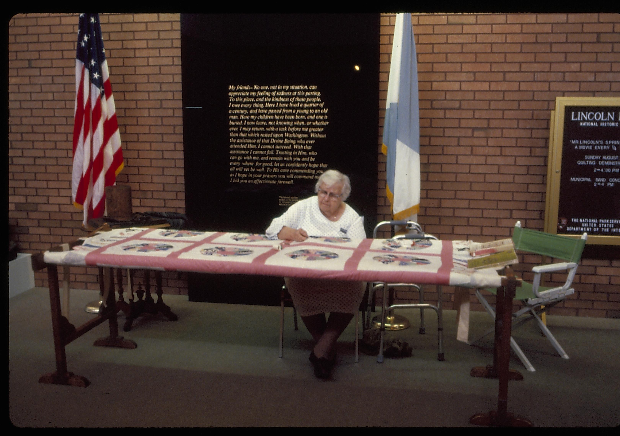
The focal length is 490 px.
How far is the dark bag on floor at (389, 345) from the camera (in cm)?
344.3
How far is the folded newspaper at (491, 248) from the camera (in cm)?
285.2
